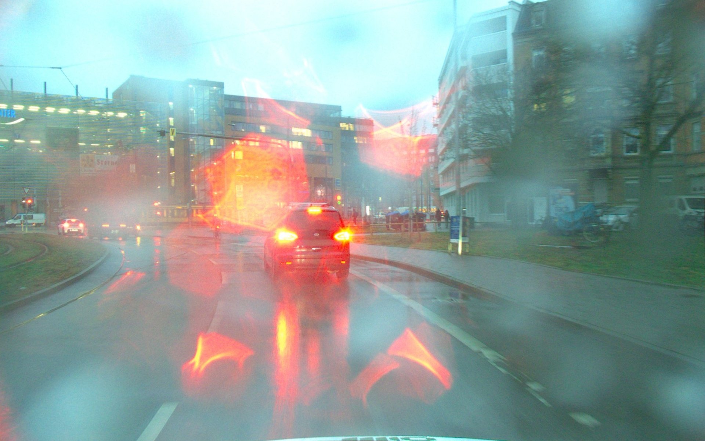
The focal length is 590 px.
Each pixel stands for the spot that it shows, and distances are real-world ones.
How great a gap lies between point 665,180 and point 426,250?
3281 centimetres

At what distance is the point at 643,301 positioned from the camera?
9.48 meters

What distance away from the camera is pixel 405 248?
24.9 meters

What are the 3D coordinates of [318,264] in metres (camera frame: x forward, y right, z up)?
(13.24, -0.88, -1.00)

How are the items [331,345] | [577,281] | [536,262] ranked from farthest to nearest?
[536,262], [331,345], [577,281]

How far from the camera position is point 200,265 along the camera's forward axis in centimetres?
4623

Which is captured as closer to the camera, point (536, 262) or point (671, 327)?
point (671, 327)

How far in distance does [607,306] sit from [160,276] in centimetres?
6316

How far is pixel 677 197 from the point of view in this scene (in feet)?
130

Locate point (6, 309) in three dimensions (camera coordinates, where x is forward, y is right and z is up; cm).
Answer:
(923, -549, -137)

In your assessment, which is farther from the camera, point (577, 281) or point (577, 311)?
point (577, 281)

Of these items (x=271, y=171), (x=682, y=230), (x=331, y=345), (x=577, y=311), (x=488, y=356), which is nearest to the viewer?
(x=488, y=356)

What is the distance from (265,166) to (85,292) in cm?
3527

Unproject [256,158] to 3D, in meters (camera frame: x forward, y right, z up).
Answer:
(47.13, -8.12, 4.40)

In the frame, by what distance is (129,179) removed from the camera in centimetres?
6576

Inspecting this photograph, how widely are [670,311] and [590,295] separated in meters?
2.16

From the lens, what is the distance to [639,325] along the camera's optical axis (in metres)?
7.86

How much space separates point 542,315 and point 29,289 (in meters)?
9.87

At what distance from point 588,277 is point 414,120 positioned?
16.3m

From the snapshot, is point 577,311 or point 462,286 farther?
point 462,286

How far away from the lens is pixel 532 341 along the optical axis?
24.6 ft

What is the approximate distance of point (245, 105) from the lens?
4652 centimetres

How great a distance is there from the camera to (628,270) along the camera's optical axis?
43.1ft
